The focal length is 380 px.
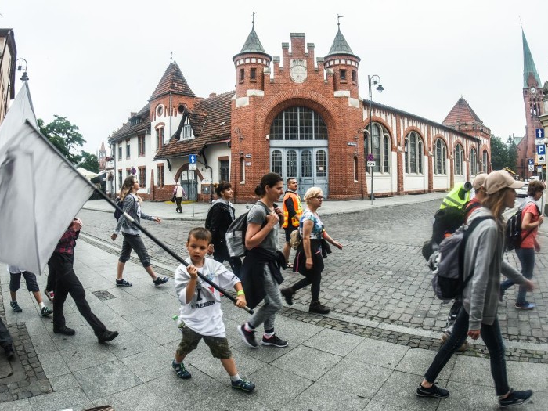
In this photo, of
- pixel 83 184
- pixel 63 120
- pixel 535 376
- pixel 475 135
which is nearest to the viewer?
pixel 83 184

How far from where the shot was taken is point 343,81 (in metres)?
25.4

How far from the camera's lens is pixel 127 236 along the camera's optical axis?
6417mm

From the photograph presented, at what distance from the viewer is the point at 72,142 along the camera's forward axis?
62.3 metres

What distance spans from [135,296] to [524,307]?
5444 millimetres

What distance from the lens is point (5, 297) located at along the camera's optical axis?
5872mm

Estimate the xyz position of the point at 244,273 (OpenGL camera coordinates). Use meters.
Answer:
(-0.30, -0.70, -3.90)

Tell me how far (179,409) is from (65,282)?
2236mm

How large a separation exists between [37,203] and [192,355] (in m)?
2.15

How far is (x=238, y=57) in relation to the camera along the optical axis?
25400mm

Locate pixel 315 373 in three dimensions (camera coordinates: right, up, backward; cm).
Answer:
(38, -150, -340)

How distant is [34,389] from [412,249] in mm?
8081

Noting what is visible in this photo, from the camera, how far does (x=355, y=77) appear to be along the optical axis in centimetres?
2594

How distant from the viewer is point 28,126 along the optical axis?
2440 millimetres

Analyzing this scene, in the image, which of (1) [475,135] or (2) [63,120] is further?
(2) [63,120]

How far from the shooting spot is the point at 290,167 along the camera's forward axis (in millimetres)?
25739

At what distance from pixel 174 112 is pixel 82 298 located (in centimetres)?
3094

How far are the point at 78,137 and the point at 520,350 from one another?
227 feet

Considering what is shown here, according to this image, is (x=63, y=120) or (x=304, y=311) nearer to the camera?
(x=304, y=311)

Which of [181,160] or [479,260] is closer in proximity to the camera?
[479,260]

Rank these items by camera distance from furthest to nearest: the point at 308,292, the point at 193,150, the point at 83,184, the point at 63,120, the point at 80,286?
the point at 63,120 → the point at 193,150 → the point at 308,292 → the point at 80,286 → the point at 83,184

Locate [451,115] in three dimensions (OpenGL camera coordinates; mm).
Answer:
(25506, 12954, -54451)

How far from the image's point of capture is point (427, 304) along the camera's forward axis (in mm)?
5174
